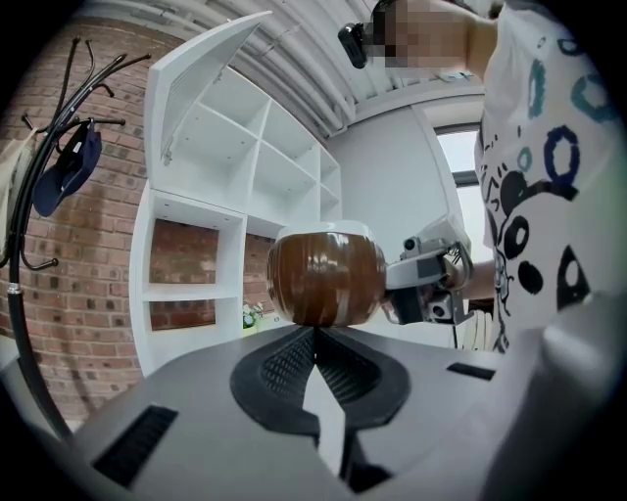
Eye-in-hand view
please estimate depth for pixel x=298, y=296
Roughly 9.6 centimeters.
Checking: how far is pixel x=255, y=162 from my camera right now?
About 47.9 centimeters from the camera.
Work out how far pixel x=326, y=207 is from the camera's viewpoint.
That's 109.2 centimeters.
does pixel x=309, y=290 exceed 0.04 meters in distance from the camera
Yes.
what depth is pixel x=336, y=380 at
Depth: 7.8 centimeters.
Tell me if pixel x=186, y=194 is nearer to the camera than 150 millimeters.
No.
